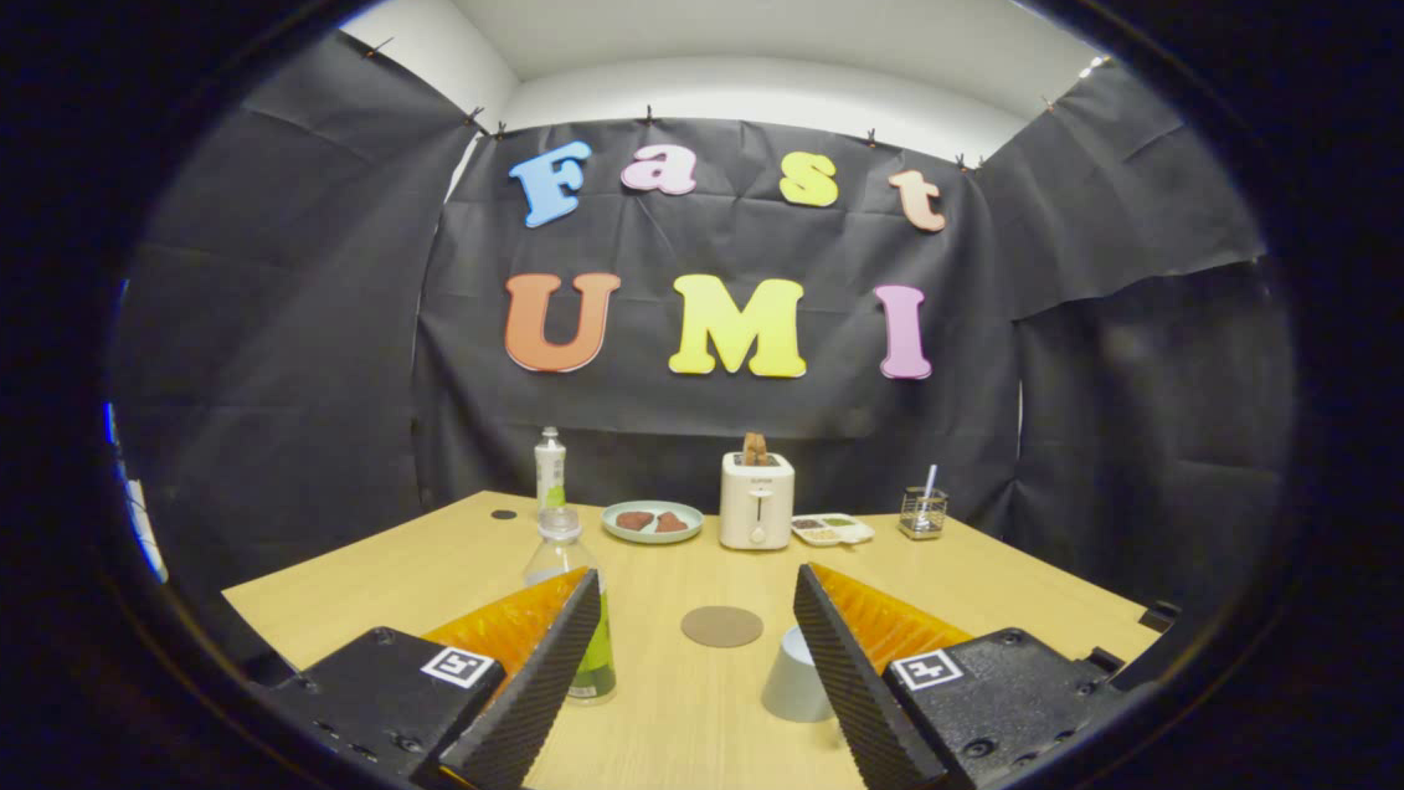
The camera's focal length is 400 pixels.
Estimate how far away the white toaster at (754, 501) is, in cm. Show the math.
Physical size ≈ 12.4 cm
Edges: (720, 501), (792, 501)
Apparent size = 792 - 720 = 72 px
Depth = focal length * physical size / apparent size = 400 * 12.4 / 72 = 68.9 cm
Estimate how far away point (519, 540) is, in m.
0.606
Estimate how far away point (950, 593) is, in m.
0.414
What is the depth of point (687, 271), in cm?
101.3
